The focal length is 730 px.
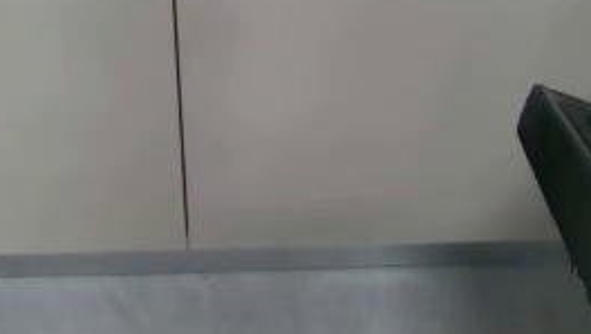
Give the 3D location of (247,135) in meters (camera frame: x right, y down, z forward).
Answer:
(-0.048, -0.031, 0.698)

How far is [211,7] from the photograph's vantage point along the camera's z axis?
0.585 m

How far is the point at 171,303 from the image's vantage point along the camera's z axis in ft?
2.962

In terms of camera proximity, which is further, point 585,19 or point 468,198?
point 468,198

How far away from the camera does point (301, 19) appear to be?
60.6cm

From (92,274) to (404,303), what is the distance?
1.287ft

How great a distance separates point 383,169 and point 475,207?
12.8 centimetres

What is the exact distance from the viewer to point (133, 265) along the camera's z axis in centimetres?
92.1

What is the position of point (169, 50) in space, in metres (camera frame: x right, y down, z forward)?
(-0.108, -0.099, 0.611)

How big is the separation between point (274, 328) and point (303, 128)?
0.303 metres

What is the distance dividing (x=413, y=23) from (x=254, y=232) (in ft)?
0.993

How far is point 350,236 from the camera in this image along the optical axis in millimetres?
832

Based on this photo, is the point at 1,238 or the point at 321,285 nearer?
the point at 1,238

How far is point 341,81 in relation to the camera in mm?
661

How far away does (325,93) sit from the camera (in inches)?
26.31

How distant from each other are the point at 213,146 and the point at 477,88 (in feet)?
0.818

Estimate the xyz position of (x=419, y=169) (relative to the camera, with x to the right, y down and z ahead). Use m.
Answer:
(0.123, 0.001, 0.761)

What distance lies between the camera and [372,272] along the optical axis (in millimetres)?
957

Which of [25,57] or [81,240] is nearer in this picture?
[25,57]

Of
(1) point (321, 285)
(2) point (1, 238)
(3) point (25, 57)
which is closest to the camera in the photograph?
(3) point (25, 57)

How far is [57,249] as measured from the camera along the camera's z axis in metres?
0.785

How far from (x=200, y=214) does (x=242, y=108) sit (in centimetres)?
15.8

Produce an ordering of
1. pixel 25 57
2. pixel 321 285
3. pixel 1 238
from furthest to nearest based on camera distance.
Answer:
pixel 321 285 → pixel 1 238 → pixel 25 57
